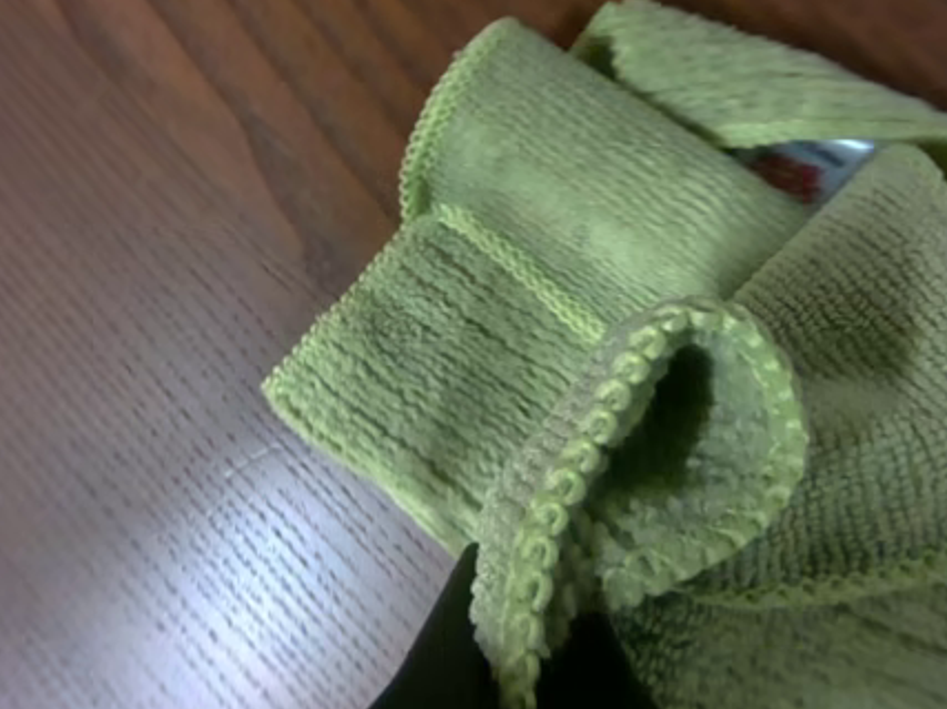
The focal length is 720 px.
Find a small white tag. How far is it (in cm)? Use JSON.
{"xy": [808, 169], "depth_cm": 14.0}
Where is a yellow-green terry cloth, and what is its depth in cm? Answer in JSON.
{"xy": [781, 419], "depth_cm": 8.6}
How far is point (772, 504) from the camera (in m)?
0.086
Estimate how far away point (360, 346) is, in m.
0.153
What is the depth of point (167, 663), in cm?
17.6
